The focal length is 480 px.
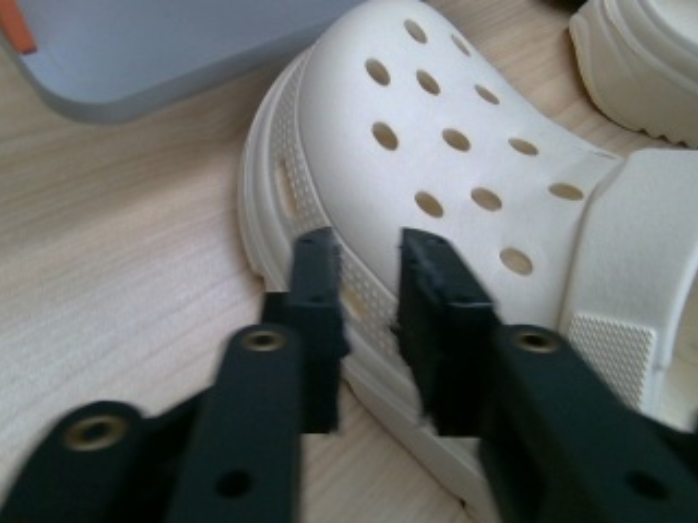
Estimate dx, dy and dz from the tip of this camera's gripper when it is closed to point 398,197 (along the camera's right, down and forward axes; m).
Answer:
(0.009, -0.018, 0.009)

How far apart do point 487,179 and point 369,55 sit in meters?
0.052

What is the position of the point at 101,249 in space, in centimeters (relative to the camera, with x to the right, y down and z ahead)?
(-8.6, -0.4, 15.8)

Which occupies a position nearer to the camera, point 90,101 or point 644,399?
point 644,399

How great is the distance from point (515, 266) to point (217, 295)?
0.100m

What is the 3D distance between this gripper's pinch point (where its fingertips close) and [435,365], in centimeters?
3.7

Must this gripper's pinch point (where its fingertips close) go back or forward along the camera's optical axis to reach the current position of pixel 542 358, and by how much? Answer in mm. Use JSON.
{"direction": "back", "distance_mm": 42}

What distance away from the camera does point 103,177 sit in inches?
6.61

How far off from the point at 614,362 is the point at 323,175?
0.085m

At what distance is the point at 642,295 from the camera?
0.107m

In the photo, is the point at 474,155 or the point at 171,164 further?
the point at 171,164

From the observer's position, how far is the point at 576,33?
0.293 meters

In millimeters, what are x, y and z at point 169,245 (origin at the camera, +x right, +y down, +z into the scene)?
(-65, -6, 167)

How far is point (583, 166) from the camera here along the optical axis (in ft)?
0.454

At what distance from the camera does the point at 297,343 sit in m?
0.073

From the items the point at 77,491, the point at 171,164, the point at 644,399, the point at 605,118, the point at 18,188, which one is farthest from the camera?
the point at 605,118

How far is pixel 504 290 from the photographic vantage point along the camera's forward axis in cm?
12.1

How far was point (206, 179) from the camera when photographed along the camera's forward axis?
18.2 cm

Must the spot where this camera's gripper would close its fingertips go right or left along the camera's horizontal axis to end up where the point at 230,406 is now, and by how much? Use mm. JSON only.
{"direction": "left", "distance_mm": 18}

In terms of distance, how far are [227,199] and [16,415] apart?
99 mm

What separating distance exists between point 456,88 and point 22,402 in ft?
0.537

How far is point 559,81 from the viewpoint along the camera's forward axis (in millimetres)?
289

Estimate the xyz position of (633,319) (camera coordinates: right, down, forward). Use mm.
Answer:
(62, 13, 107)

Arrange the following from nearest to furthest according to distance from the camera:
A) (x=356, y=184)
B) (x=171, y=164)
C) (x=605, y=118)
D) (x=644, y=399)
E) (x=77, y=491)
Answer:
(x=77, y=491), (x=644, y=399), (x=356, y=184), (x=171, y=164), (x=605, y=118)

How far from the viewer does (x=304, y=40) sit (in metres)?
0.221

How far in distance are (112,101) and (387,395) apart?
0.143 metres

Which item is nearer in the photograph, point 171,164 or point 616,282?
point 616,282
